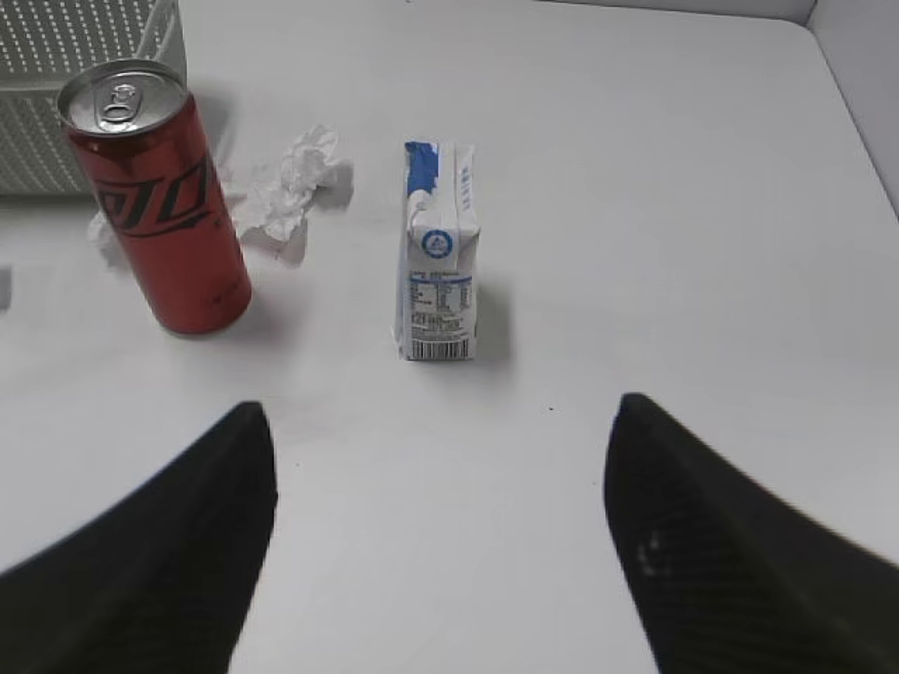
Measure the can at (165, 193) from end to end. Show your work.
True size ≈ 14.5 cm
Edges: (105, 63), (226, 324)
Size in pixels = √((226 - 105)² + (324 - 63)²) = 288 px
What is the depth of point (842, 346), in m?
0.405
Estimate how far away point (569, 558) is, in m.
0.319
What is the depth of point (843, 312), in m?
0.421
